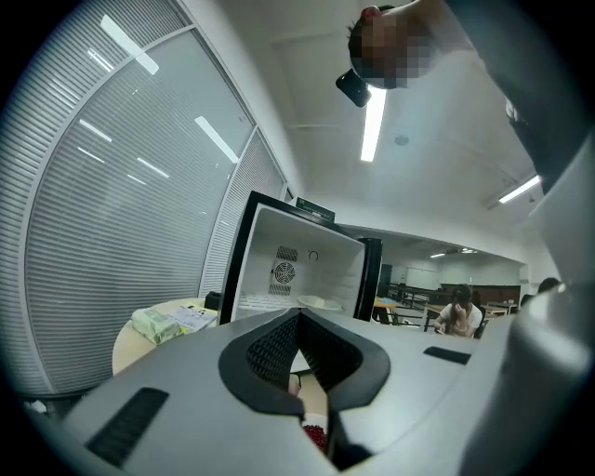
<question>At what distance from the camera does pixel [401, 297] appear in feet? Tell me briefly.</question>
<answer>12 feet.</answer>
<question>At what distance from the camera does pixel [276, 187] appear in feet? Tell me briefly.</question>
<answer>6 feet.</answer>
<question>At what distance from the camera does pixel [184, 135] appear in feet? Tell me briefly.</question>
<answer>2 feet.</answer>
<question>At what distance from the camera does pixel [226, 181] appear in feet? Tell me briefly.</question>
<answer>4 feet.</answer>
